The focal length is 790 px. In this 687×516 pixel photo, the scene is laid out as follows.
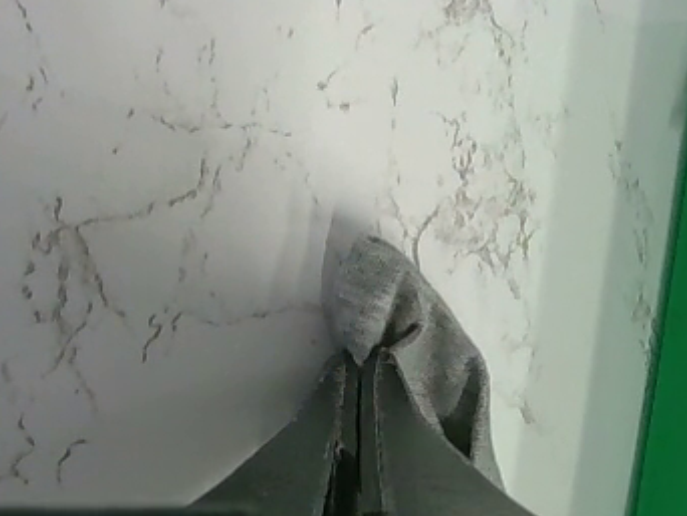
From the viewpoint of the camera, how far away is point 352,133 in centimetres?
14.7

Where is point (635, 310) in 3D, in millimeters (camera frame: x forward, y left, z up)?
(220, -83, -15)

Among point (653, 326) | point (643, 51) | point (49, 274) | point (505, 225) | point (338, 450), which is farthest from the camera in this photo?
point (653, 326)

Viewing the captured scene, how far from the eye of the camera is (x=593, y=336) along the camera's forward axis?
207mm

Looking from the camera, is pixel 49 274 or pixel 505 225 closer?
pixel 49 274

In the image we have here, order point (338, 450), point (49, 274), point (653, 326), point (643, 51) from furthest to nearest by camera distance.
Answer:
1. point (653, 326)
2. point (643, 51)
3. point (49, 274)
4. point (338, 450)

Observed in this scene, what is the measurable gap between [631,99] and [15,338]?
0.161 meters

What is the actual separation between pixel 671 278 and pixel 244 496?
0.182 meters

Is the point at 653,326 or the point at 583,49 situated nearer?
the point at 583,49

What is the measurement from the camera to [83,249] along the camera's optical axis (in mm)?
117

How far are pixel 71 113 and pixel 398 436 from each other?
6.5 centimetres

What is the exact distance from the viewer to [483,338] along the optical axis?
0.178 metres

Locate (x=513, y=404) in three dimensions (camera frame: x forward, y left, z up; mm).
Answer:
(189, -41, -36)

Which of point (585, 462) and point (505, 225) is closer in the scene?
point (505, 225)

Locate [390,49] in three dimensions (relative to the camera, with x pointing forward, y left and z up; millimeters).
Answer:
(150, -9, 40)

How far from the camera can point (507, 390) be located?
0.186 metres

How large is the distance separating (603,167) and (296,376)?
0.103 meters

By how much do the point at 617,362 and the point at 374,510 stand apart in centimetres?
16.0

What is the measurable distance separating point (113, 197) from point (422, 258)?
0.067 metres

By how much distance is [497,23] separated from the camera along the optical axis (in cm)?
16.7

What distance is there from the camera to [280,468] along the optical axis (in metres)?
0.088

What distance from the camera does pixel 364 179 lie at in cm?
15.0

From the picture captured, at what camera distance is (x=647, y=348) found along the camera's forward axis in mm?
227
